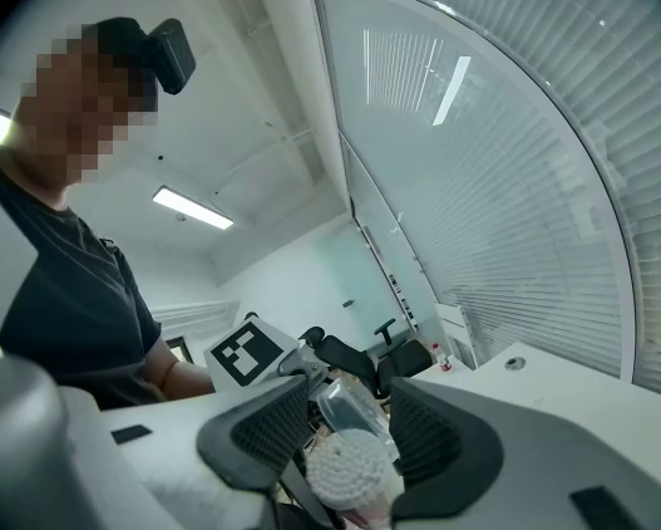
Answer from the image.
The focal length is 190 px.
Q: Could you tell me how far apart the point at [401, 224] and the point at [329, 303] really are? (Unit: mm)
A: 2415 mm.
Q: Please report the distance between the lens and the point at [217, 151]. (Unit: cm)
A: 217.4 cm.
